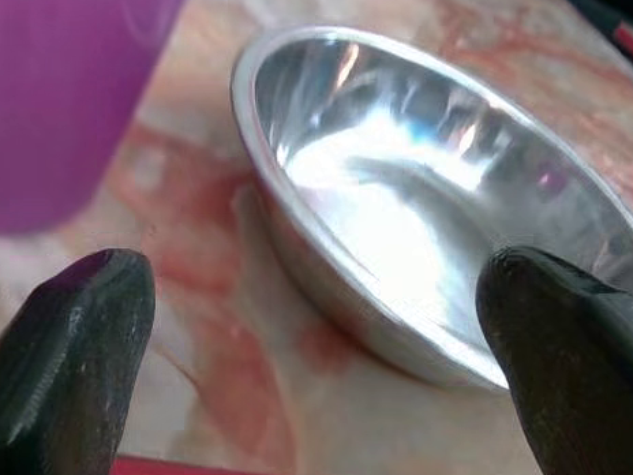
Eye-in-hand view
<question>Which is at less depth: the spot at pixel (107, 291) or the spot at pixel (557, 212)?
A: the spot at pixel (107, 291) B: the spot at pixel (557, 212)</question>
<answer>A</answer>
<question>Depth estimate for the spot at pixel (349, 346), please.
A: 16.9 cm B: 9.7 cm</question>
<answer>A</answer>
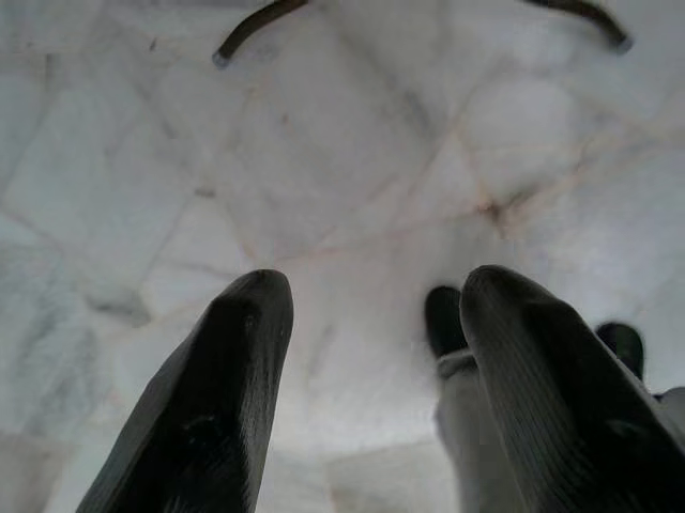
<question>Which is at less depth: the marble floor at (353, 161) or the spot at pixel (93, 215)?
A: the spot at pixel (93, 215) B: the marble floor at (353, 161)</question>
<answer>B</answer>
<question>Depth estimate for the spot at pixel (33, 65), please.
A: 45.5 cm B: 85.8 cm C: 305.0 cm D: 161.8 cm</question>
<answer>B</answer>
